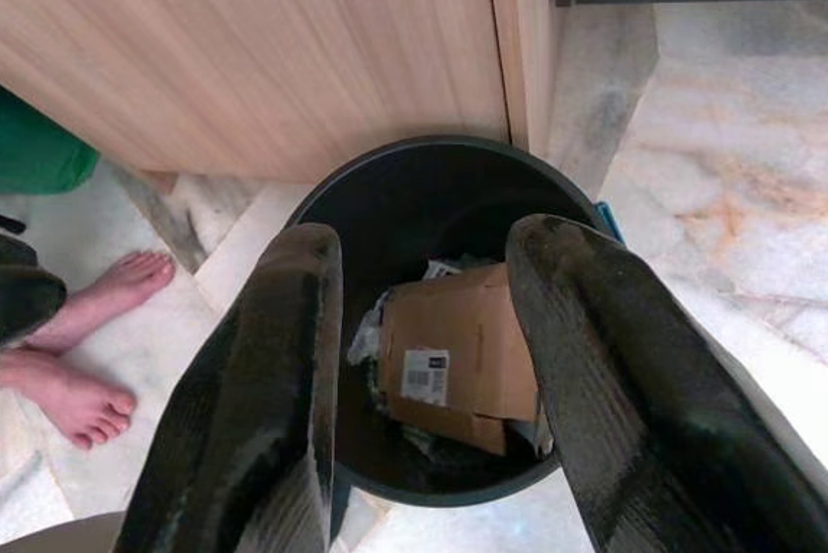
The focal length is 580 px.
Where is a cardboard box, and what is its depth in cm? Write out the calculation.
Pixel: (456, 374)
Endpoints: (435, 280), (471, 444)
Size in the image = sqrt((471 - 435)^2 + (444 - 280)^2) = 168 px
Actual size: about 15.4 cm
Depth = focal length * actual size / size in the image = 580 * 15.4 / 168 = 53.2 cm
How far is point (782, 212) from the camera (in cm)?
64.1
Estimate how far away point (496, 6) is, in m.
0.384
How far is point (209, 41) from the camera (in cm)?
49.1
